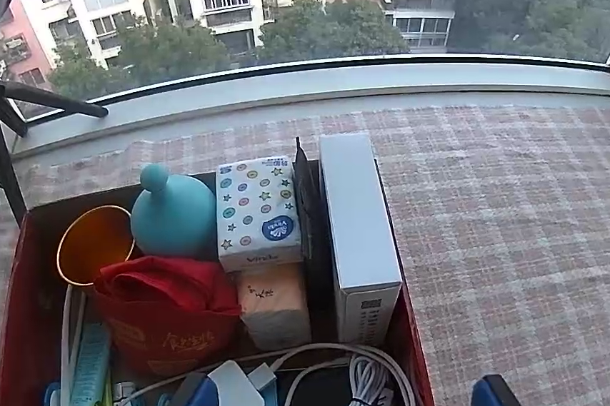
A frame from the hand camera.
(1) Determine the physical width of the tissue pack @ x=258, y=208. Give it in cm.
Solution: 5.1
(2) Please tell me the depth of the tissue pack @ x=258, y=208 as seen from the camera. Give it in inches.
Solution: 10.5
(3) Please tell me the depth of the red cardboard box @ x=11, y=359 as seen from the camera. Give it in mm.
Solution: 244
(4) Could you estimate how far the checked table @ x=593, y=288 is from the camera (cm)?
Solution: 37.4
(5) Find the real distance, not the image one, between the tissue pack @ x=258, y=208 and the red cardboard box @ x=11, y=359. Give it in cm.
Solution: 21.7
